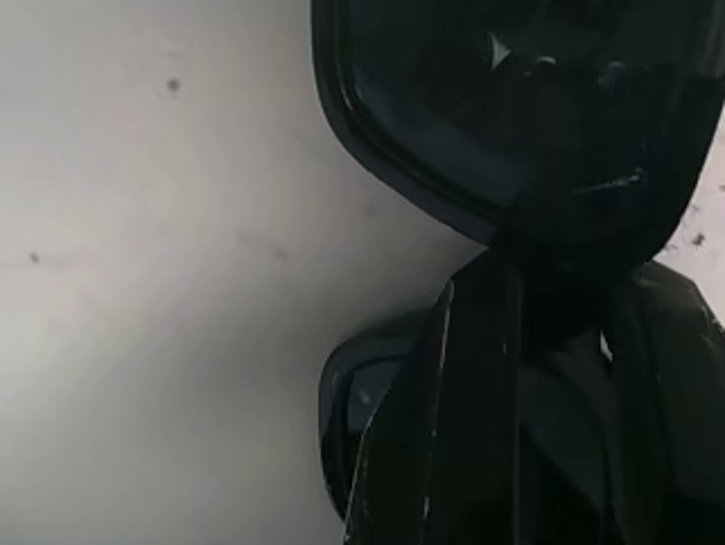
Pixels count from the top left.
Which is at a greater distance from the camera, the point at (x=710, y=84) or the point at (x=362, y=358)? Tell me briefly.
I think the point at (x=362, y=358).
what's the real distance the point at (x=586, y=521) to the point at (x=520, y=26)
(in m) No need to be exact. Tell me briefly.
The distance is about 0.07 m.
What distance separates the point at (x=263, y=243) from the camera in m? No need to be exact. Tell me briefly.
The camera is 0.13 m from the point at (x=263, y=243).
Can you tell if the point at (x=586, y=521) is closer to the camera than the point at (x=615, y=353)?
no
the depth at the point at (x=249, y=421) in m? No need to be exact. Tell me briefly.
Around 0.15 m.
Depth reading at the point at (x=520, y=26) in m? No need to be exact. Tell me briefly.
About 0.10 m.
For the log: distance between the point at (x=362, y=358) and the point at (x=615, y=353) in m? No need to be exact. Tell me briefly.
Best guess: 0.05 m.
